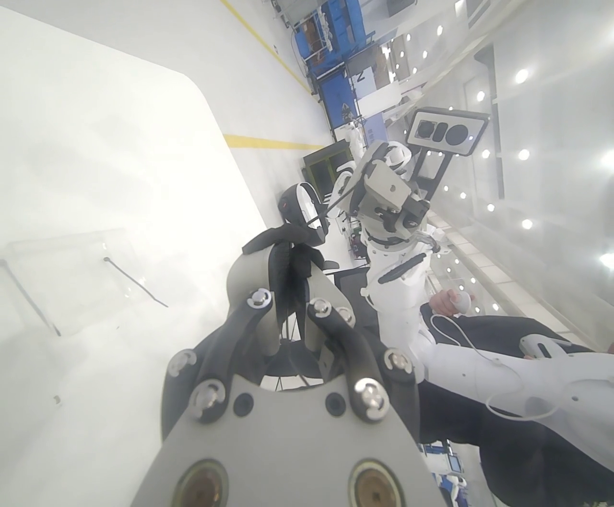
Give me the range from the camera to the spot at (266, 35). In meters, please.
3.20 meters or so.
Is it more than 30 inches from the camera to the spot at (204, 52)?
Yep.
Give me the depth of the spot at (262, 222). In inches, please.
Approximately 25 inches.
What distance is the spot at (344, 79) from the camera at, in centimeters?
The camera is 506 centimeters from the spot at (344, 79).
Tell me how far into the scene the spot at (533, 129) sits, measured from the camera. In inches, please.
Roughly 163 inches.
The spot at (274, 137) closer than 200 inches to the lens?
Yep.
